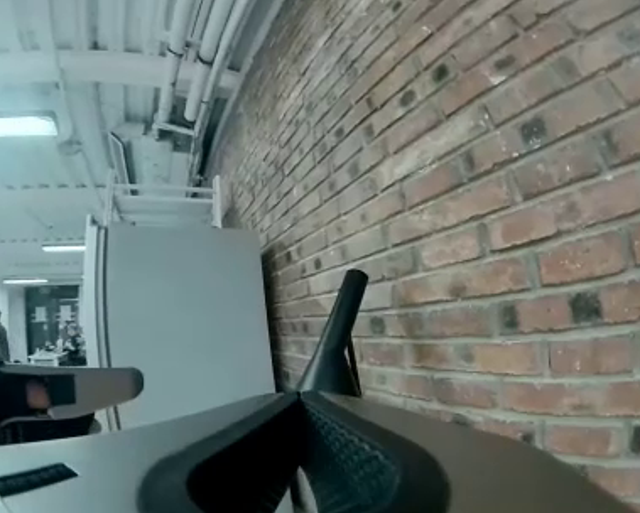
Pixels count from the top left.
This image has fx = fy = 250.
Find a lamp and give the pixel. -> <338, 326>
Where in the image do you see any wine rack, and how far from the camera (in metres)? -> I'd need a view that shows the wine rack, and this one doesn't.
